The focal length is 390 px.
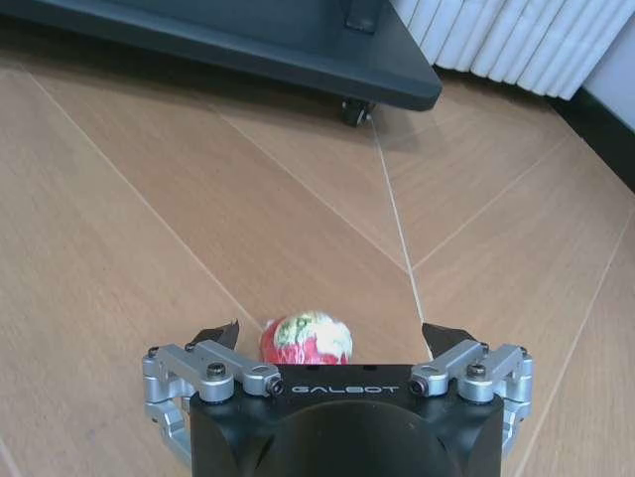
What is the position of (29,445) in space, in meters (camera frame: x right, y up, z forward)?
(-0.140, -0.100, 0.189)

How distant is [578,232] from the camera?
479mm

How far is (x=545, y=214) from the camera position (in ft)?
1.591

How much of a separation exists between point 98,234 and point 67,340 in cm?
8.6

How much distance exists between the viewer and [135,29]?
357 millimetres

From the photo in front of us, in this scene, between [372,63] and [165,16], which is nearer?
[165,16]

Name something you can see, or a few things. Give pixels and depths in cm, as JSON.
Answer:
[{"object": "wood floor", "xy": [180, 229], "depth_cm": 30.7}, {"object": "garbage", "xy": [306, 339], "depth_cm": 21.2}]

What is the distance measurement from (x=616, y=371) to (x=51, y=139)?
53.4cm

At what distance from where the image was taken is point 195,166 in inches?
14.30

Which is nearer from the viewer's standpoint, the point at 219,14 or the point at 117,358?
the point at 117,358

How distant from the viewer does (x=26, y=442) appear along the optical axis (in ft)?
0.623

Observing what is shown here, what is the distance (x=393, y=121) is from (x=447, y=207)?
0.172 meters

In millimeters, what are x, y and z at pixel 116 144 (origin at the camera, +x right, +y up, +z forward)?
(-181, 90, 355)

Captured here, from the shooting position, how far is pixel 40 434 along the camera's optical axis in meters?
0.193

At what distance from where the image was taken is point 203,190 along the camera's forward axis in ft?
1.132

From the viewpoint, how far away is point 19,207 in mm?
280

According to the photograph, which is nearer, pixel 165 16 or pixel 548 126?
pixel 165 16

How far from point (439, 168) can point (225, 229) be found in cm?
29.5
